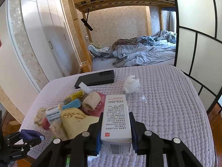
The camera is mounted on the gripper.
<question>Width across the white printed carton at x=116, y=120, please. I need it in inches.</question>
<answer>1.1 inches</answer>
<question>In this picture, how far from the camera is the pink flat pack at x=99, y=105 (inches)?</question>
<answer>10.1 inches</answer>
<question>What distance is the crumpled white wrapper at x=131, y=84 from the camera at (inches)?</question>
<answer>10.7 inches</answer>
